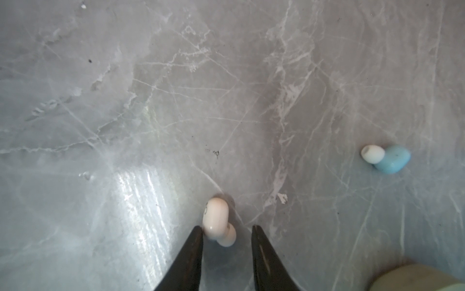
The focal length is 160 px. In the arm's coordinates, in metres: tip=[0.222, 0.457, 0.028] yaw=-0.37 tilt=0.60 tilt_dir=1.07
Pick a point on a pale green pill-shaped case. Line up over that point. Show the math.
Pale green pill-shaped case: at (415, 279)
Spot straight below the gripper: (225, 233)
Gap right in the picture ≈ 0.115 m
Gap up in the picture ≈ -0.028 m
Picture right, in the arm's axes = (cos(yaw), sin(yaw)) = (cos(-0.37), sin(-0.37)) = (0.932, -0.362)
Picture up, in the arm's axes = (-sin(yaw), cos(yaw)) = (0.362, 0.932)
Move = gap right × picture right + gap up × picture up = 0.115 × (0.932, -0.362) + (-0.028) × (0.362, 0.932) = (0.097, -0.068) m
Goal = tip + move = (0.222, 0.457) + (0.097, -0.068) = (0.319, 0.389) m
Distance to move = √(0.097² + (-0.068)²) = 0.118 m
Lined up before moving (within 0.02 m)? 0.118 ≥ 0.02, so no
